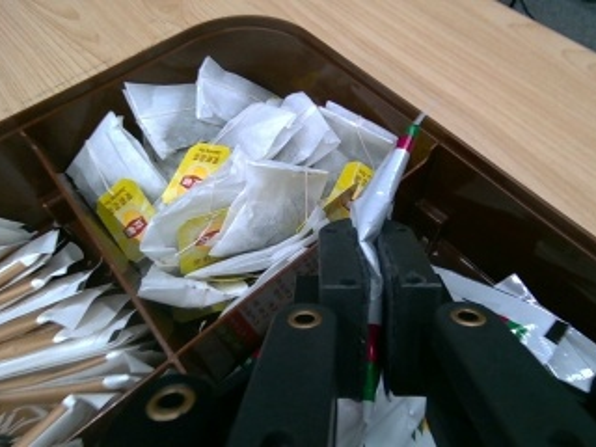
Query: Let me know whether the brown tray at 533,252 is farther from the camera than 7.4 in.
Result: No
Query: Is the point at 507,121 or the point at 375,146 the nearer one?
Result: The point at 375,146
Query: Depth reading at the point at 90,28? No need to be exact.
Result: 12 in
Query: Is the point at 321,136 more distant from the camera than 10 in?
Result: No
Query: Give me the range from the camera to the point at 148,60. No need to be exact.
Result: 8 in
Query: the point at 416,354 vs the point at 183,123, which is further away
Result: The point at 183,123
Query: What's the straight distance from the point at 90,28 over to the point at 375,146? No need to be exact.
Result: 10 in
